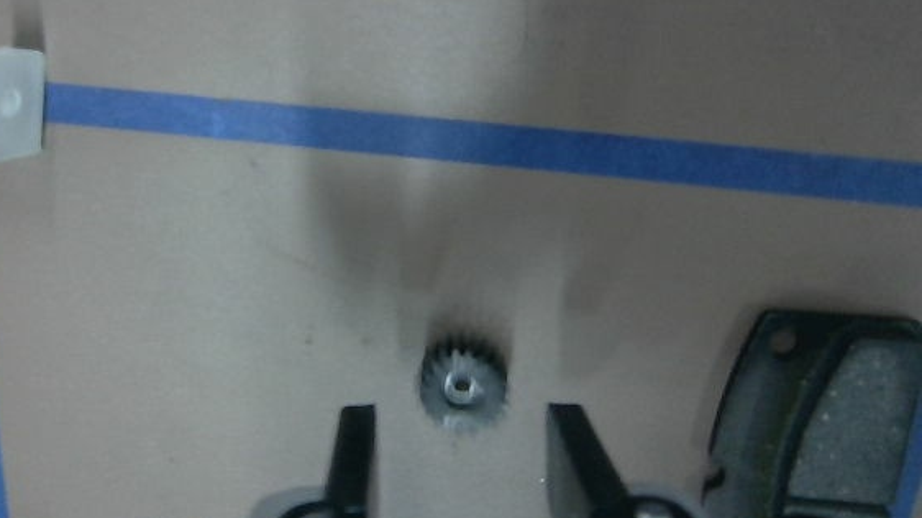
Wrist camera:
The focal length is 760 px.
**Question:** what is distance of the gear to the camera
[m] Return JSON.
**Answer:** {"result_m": 0.189}

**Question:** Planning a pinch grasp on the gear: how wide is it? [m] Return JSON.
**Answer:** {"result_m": 0.021}

